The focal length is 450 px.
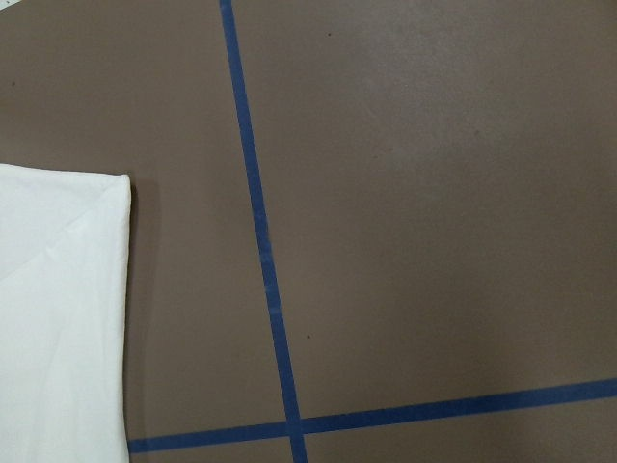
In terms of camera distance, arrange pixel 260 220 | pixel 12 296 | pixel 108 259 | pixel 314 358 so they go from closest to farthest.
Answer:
pixel 314 358
pixel 260 220
pixel 108 259
pixel 12 296

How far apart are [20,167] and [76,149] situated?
0.061m

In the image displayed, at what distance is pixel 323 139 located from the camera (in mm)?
317

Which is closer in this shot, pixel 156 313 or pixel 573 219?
pixel 573 219

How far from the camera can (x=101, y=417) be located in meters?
0.335

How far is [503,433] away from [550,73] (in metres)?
0.224

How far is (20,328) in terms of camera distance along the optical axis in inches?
14.62

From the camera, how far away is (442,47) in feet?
0.987

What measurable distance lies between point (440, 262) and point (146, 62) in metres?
0.282

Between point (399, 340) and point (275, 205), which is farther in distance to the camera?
point (275, 205)

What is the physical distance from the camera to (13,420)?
14.25 inches

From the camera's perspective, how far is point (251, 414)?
0.311 m

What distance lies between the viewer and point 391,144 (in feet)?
0.995

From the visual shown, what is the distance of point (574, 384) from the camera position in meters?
0.259

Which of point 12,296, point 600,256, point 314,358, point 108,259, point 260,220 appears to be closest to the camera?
point 600,256

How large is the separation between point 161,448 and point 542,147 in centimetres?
33.4

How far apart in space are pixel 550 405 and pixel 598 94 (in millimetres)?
190

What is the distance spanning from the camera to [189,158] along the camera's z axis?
346 mm

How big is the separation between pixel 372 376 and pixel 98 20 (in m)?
0.369

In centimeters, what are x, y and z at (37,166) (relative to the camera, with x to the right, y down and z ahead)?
(-23.8, -5.6, 38.8)

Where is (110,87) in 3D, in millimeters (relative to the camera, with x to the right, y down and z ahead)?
(-168, -120, 375)

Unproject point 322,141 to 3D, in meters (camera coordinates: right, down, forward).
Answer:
(0.009, -0.063, 0.318)

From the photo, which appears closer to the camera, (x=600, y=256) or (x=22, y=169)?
(x=600, y=256)
